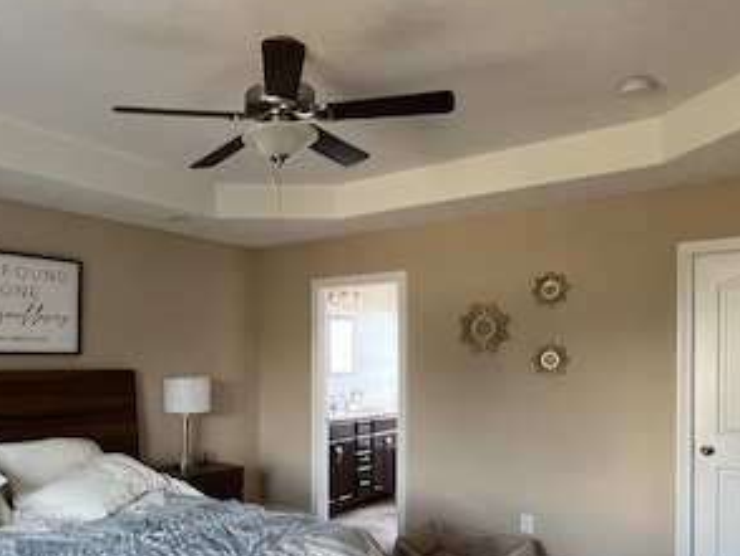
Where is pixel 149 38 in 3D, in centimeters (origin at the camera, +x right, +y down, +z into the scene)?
(-89, -93, 265)

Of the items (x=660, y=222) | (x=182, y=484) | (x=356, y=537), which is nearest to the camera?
(x=356, y=537)

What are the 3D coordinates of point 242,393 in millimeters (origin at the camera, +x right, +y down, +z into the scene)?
(-1143, 1022, 5644)

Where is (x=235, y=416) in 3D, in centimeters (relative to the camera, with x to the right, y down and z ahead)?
(-119, 121, 555)

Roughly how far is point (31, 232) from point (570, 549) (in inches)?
160

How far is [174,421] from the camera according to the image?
4931mm

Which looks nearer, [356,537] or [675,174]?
[356,537]

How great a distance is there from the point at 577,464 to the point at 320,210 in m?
2.41

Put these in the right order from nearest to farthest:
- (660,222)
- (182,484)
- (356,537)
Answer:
(356,537) < (182,484) < (660,222)

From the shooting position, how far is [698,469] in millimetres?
4270

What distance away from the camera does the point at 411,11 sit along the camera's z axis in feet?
8.73

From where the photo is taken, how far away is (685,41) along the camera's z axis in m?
3.10

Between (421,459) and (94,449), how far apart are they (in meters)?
2.44

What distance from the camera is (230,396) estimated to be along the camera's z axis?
5.50 meters

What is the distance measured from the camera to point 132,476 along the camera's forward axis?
357 cm

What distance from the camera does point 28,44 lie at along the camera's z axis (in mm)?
2606

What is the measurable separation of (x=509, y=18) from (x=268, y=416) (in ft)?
13.0

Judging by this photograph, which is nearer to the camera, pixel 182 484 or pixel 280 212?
pixel 182 484

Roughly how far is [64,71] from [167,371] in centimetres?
265

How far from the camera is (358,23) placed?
271 cm

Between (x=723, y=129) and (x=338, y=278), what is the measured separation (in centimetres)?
278

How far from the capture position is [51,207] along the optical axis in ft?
13.6

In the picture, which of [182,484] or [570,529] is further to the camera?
[570,529]
